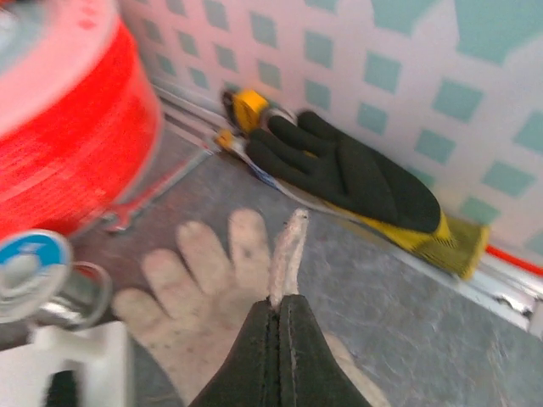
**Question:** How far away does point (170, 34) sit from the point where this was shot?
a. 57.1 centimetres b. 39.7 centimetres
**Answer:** b

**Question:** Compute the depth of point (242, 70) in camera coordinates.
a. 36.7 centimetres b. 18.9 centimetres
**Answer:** a

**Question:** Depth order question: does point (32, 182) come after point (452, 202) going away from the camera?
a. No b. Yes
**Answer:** a

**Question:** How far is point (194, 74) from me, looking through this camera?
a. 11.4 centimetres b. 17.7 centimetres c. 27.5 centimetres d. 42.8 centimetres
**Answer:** d

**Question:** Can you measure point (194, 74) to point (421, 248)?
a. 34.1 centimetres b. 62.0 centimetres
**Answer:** a

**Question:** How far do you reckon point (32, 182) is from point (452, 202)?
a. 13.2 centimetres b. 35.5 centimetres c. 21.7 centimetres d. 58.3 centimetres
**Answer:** b

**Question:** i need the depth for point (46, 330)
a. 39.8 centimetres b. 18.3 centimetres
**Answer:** b

